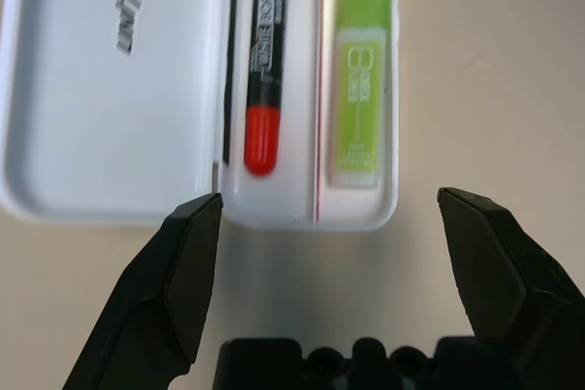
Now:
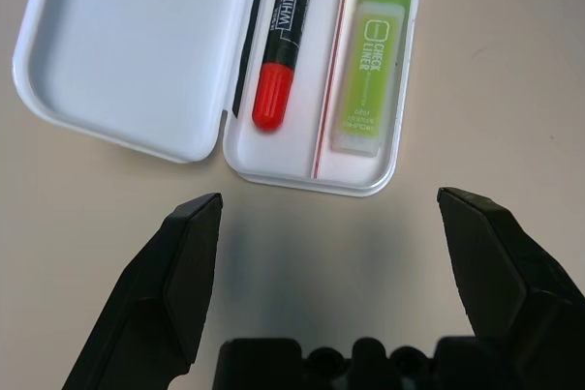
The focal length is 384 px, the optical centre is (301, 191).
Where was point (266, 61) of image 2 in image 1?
[251, 104]
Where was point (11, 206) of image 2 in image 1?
[7, 285]
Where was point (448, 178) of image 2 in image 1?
hidden
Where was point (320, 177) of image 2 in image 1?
[322, 217]
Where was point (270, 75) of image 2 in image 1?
[257, 118]
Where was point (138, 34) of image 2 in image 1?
[115, 103]
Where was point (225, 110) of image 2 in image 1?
[215, 162]
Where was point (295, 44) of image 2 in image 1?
[278, 82]
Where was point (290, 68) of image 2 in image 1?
[276, 108]
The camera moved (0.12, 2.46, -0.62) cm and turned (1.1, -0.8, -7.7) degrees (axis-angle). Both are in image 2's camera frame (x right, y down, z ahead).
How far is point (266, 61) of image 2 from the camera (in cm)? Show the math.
Same point in image 1: (251, 104)
Lens distortion: small
Corrected for the turn = (251, 104) rotated by (-1.1, 0.8, 7.7) degrees = (268, 106)
Shift in y = 106 - 61 = 45 px
Pixels from centre = 106 - 191 = -85 px
Depth = (focal length * move down - pixels from centre * move ahead) / shift = (384 * 2.46 - (-85) * (-0.62)) / 45 = (944.64 - 52.7) / 45 = 891.94 / 45 = 19.8 cm
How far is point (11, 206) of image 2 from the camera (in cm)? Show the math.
Same point in image 1: (7, 285)
Lens distortion: small
Corrected for the turn = (7, 285) rotated by (-1.1, 0.8, 7.7) degrees = (4, 252)
Shift in y = 252 - 206 = 46 px
Pixels from centre = 252 - 191 = 61 px
Depth = (focal length * move down - pixels from centre * move ahead) / shift = (384 * 2.46 - 61 * (-0.62)) / 46 = (944.64 - (-37.82)) / 46 = 982.46 / 46 = 21.4 cm
